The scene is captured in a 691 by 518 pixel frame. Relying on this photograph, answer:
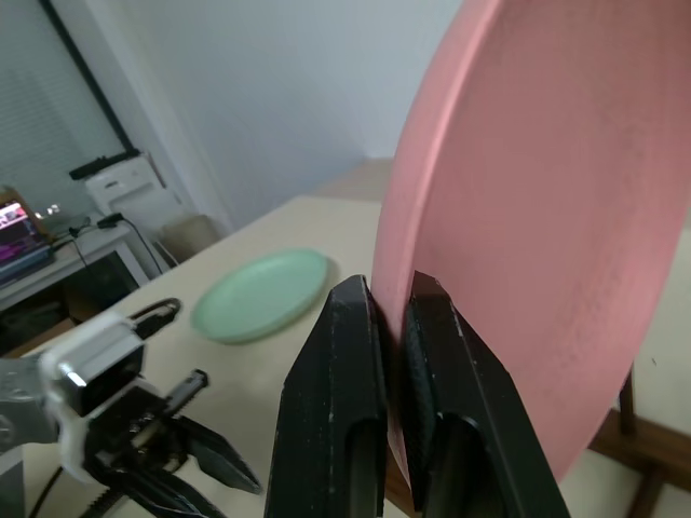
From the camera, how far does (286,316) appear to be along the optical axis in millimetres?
494

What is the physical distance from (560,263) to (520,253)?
0.04 m

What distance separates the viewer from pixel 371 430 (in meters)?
0.06

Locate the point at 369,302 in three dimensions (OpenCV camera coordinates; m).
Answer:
(0.005, 0.008, 0.075)

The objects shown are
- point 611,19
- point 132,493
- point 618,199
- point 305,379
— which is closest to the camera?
point 305,379

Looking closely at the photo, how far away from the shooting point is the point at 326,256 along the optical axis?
2.017 ft

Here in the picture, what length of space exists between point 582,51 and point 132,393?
0.908 ft

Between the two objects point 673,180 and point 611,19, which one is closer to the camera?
point 611,19

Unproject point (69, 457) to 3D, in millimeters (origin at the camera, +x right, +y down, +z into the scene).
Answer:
(-154, 113, 240)

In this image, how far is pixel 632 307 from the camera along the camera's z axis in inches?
7.18

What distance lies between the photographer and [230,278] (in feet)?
2.11

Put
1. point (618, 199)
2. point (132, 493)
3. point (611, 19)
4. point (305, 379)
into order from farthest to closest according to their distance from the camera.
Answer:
1. point (132, 493)
2. point (618, 199)
3. point (611, 19)
4. point (305, 379)

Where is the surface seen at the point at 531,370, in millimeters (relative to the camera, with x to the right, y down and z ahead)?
(72, 42, 160)

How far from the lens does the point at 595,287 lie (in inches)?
7.03

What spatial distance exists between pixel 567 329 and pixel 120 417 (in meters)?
0.24

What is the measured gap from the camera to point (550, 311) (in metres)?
0.16

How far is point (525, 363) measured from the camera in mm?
158

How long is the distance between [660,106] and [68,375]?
0.28m

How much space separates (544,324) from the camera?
16.4 cm

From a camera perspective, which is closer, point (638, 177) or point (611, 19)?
point (611, 19)

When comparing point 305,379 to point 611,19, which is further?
point 611,19

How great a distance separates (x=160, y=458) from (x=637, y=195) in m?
0.28

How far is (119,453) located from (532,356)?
22.2 centimetres
